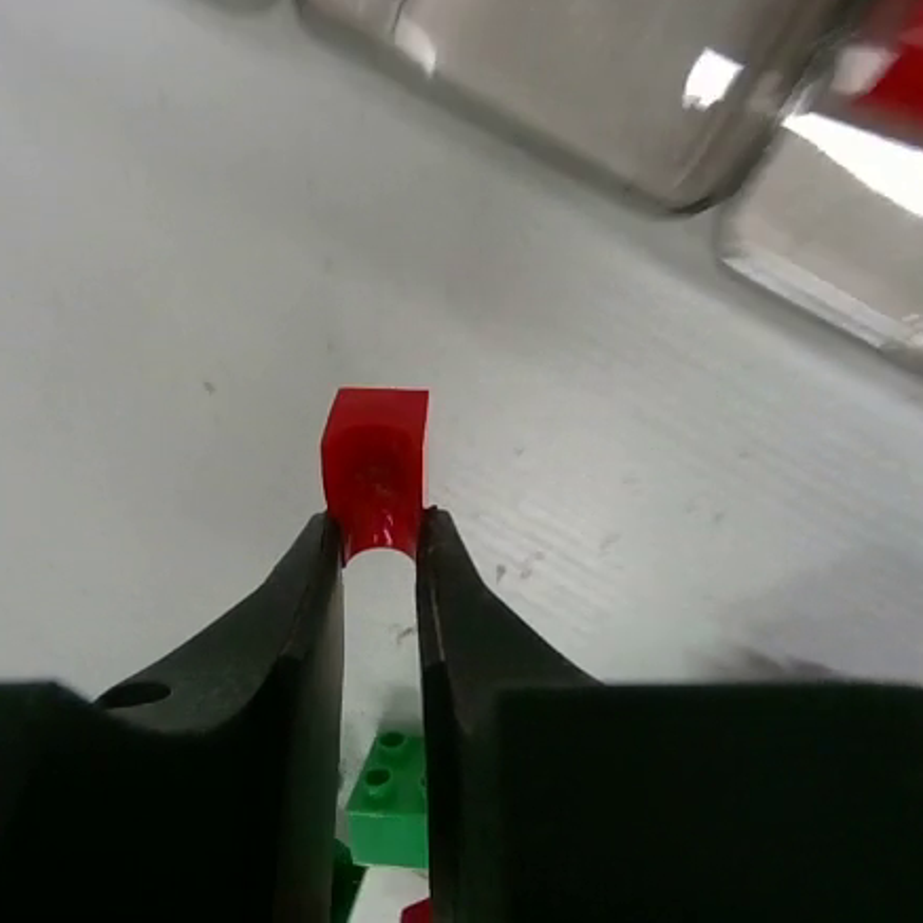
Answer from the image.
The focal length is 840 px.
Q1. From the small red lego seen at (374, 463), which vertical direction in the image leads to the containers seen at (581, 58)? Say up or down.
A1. up

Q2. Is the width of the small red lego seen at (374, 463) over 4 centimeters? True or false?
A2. false

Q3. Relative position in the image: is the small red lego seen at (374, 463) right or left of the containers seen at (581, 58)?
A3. left

